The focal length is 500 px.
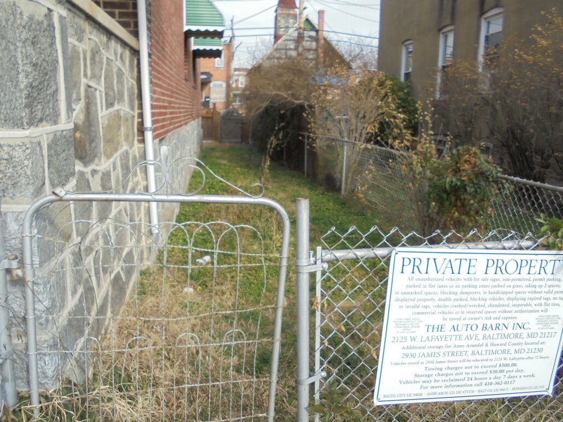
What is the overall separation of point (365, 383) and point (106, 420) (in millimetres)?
1543

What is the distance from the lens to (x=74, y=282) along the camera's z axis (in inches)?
101

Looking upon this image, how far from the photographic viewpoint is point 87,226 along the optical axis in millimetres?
2967

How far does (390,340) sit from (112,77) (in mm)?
2840

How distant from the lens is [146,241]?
15.9 feet

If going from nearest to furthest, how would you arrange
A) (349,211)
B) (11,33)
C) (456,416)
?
(11,33) < (456,416) < (349,211)

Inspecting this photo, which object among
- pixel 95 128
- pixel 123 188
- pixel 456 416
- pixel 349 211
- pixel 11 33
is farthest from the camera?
pixel 349 211

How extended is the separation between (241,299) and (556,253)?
257 centimetres

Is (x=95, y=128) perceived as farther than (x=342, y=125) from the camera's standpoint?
No

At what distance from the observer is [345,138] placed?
9.74 metres

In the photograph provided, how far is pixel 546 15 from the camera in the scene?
8150 millimetres

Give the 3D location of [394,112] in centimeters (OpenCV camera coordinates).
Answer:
(154, -134, 674)

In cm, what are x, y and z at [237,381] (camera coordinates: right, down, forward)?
(-20, 77, 227)

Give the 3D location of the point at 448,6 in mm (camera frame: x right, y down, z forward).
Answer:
(4265, -5221, 12584)

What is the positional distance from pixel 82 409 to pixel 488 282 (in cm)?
192

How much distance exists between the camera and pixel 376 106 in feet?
31.3

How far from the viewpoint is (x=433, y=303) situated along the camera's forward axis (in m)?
2.03

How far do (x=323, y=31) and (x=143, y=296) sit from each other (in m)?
25.0

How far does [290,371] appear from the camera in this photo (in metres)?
3.14

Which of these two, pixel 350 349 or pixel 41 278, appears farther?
pixel 350 349

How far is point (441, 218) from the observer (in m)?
4.94

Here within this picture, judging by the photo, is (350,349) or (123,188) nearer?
(350,349)

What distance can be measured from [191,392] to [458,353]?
146cm
